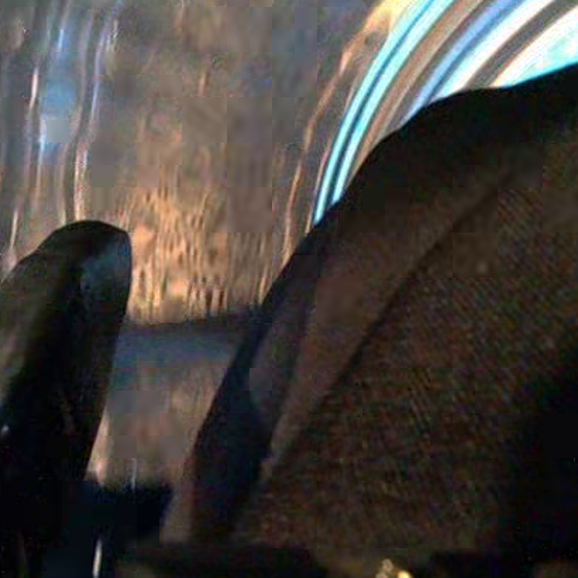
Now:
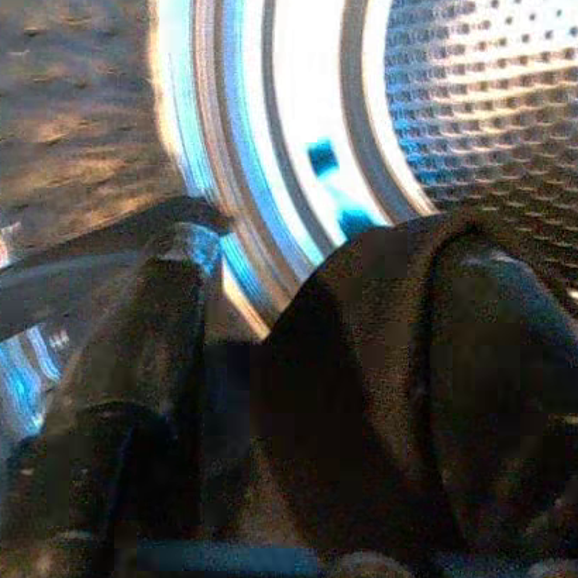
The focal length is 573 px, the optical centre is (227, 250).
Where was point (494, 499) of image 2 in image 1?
on the gripper
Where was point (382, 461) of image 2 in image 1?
on the gripper
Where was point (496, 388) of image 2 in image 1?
on the gripper
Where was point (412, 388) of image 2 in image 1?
on the gripper
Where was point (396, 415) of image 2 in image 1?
on the gripper
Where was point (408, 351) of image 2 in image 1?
on the gripper
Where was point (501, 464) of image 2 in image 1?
on the gripper
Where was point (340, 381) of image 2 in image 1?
on the gripper
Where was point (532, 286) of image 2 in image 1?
on the gripper
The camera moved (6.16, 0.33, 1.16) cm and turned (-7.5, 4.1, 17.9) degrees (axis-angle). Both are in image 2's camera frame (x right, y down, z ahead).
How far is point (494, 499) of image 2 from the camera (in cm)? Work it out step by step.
In image 1: it moves with the camera, so can't triangulate
Depth by eye: about 6.7 cm
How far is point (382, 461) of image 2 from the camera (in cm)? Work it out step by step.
In image 1: it moves with the camera, so can't triangulate
Depth by eye: about 8.2 cm
